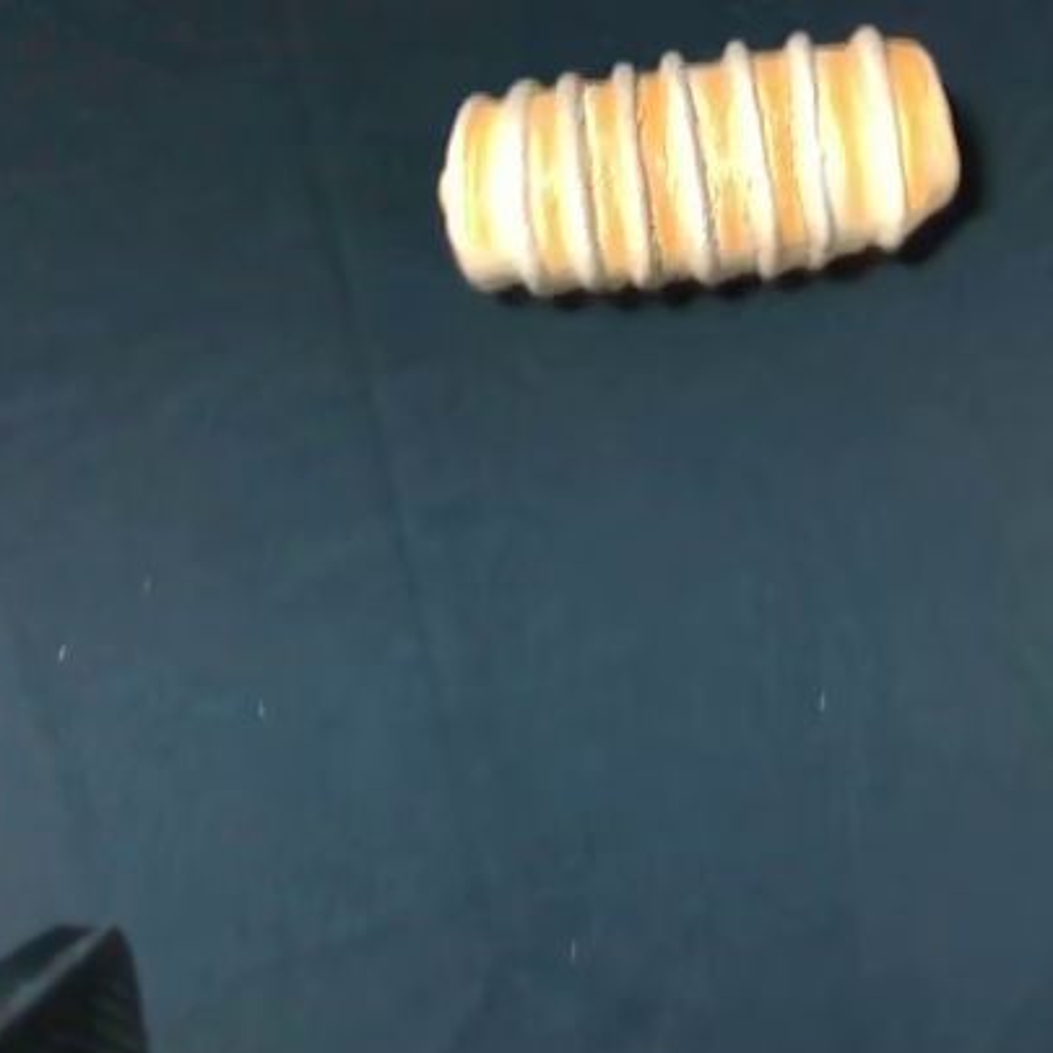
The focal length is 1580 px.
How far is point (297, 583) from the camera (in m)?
0.469
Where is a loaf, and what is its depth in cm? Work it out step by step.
Pixel: (747, 162)
Edge pixels: (444, 211), (951, 126)
Span in the image = sqrt((951 - 444)^2 + (211 - 126)^2) = 514 px
Real span ≈ 14.3 cm
Depth = focal length * real span / span in the image = 1580 * 14.3 / 514 = 44.0 cm
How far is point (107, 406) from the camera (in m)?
0.482
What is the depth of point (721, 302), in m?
0.478
